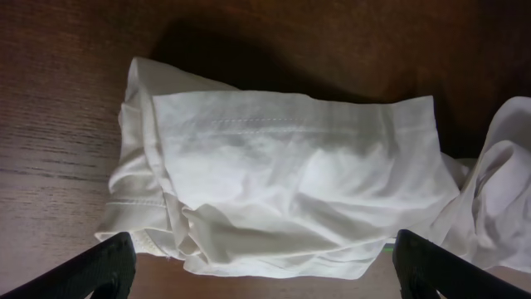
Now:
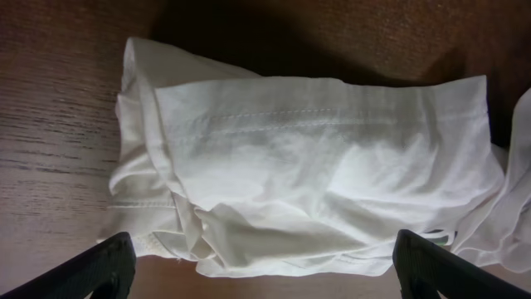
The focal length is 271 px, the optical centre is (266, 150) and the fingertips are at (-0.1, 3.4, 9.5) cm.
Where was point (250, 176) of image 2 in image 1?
[230, 175]
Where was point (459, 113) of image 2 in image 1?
[412, 127]
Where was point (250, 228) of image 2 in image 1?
[232, 228]
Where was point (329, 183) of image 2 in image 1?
[300, 184]
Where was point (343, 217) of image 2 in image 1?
[315, 217]
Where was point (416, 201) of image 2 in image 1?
[380, 204]
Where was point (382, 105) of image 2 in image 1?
[346, 117]
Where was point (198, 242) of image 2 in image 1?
[185, 239]
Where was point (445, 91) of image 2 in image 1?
[400, 108]
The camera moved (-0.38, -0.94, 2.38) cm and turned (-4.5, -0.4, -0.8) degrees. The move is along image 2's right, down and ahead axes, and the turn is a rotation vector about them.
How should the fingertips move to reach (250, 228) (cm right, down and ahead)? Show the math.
Match in image 1: (232, 228)
Lens distortion: small
Corrected for the turn = (232, 228) rotated by (4.5, 0.4, 0.8) degrees = (234, 205)
Parallax in y = 205 − 228 = -23 px
Pixels from centre = 205 − 150 = 55 px
Depth = (focal length × move down − pixels from centre × move ahead) / parallax = (271 × (-0.94) − 55 × 2.38) / (-23) = (-254.74 − 130.9) / (-23) = -385.64 / (-23) = 16.8 cm
Right of the camera = (x − centre x) × depth / focal length = (250 − 266) × 16.8 / 271 = -1.0 cm
Down from the camera = (y − centre y) × depth / focal length = (228 − 150) × 16.8 / 271 = 4.8 cm
Offset = (right, down, depth) − fingertips = (-1.0, 4.8, 16.8) − (-0.1, 3.4, 9.5) = (-0.9, 1.4, 7.3) cm
Would closing now pinch that exact spot? no
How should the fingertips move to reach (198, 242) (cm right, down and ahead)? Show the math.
Match in image 1: (185, 239)
Lens distortion: small
Corrected for the turn = (185, 239) rotated by (4.5, 0.4, 0.8) degrees = (188, 215)
Parallax in y = 215 − 242 = -27 px
Pixels from centre = 215 − 150 = 65 px
Depth = (focal length × move down − pixels from centre × move ahead) / parallax = (271 × (-0.94) − 65 × 2.38) / (-27) = (-254.74 − 154.7) / (-27) = -409.44 / (-27) = 15.2 cm
Right of the camera = (x − centre x) × depth / focal length = (198 − 266) × 15.2 / 271 = -3.8 cm
Down from the camera = (y − centre y) × depth / focal length = (242 − 150) × 15.2 / 271 = 5.2 cm
Offset = (right, down, depth) − fingertips = (-3.8, 5.2, 15.2) − (-0.1, 3.4, 9.5) = (-3.7, 1.8, 5.7) cm
Would closing now pinch that exact spot? no
